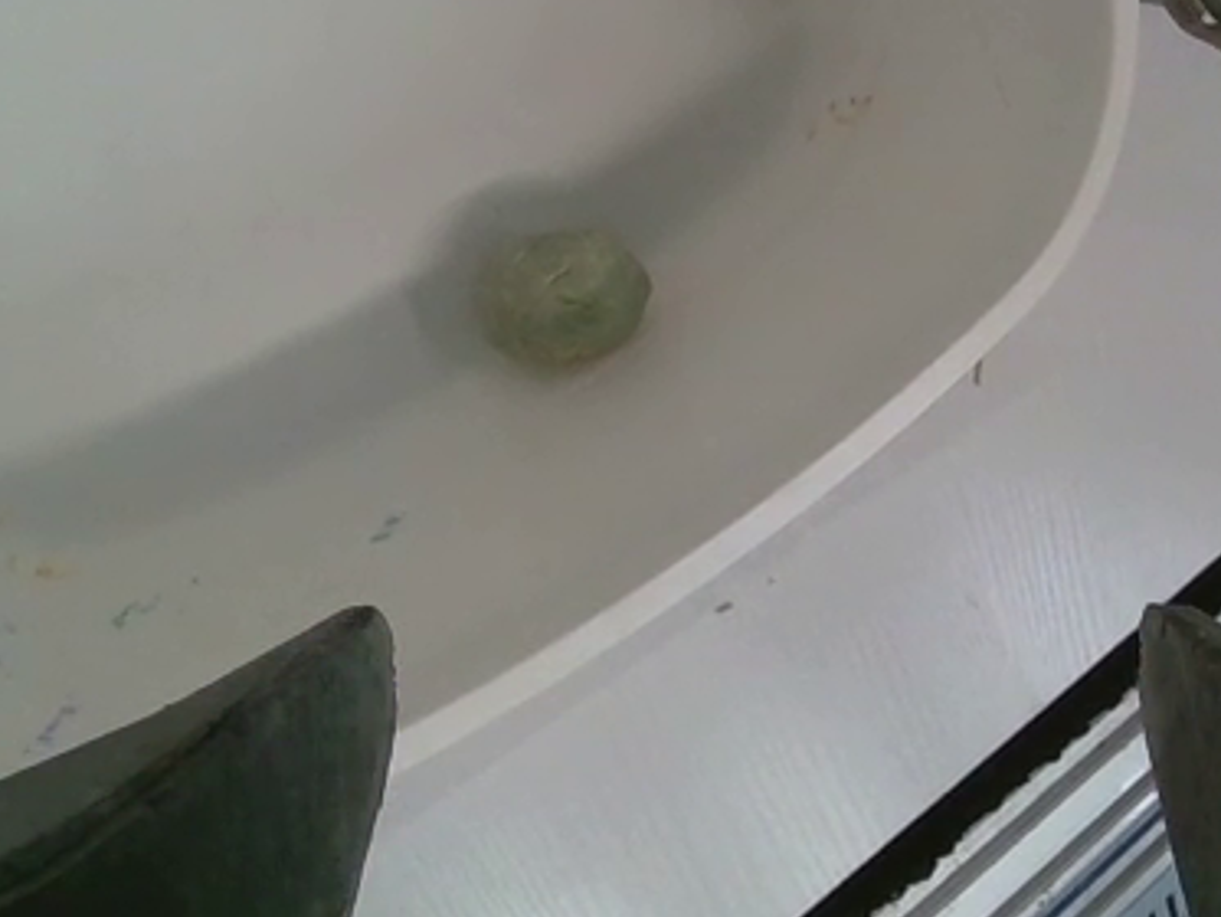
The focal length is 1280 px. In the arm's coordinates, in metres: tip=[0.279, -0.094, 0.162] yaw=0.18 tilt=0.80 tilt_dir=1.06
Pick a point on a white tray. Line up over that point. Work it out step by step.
White tray: pixel (165, 21)
Spot straight below the gripper: (380, 403)
Gap right in the picture ≈ -0.033 m
Gap up in the picture ≈ 0.076 m
Picture right, in the arm's axes = (cos(yaw), sin(yaw)) = (cos(0.18), sin(0.18)) = (0.984, 0.179)
Picture up, in the arm's axes = (-sin(yaw), cos(yaw)) = (-0.179, 0.984)
Move = gap right · picture right + gap up · picture up = -0.033 · (0.984, 0.179) + 0.076 · (-0.179, 0.984) = (-0.046, 0.069) m
Target = tip + move = (0.279, -0.094) + (-0.046, 0.069) = (0.233, -0.025) m
Length of the move = √((-0.046)² + 0.069²) = 0.083 m
Already lined up (within 0.02 m)? 0.083 ≥ 0.02, so no
